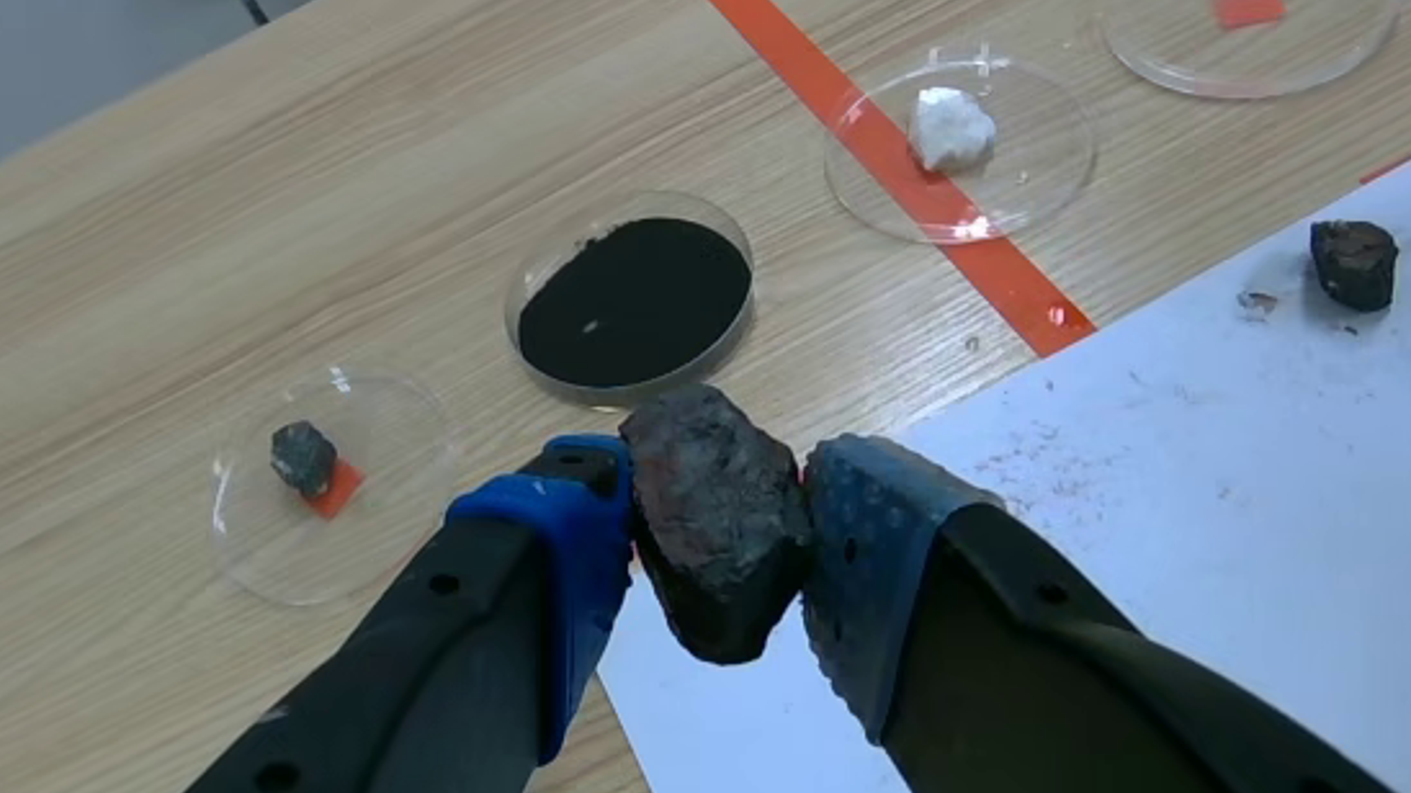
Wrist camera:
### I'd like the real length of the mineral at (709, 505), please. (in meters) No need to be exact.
I'd guess 0.03 meters.

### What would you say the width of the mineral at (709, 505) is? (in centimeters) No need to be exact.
roughly 2 centimeters

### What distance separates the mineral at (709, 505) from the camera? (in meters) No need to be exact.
Estimated at 0.11 meters.

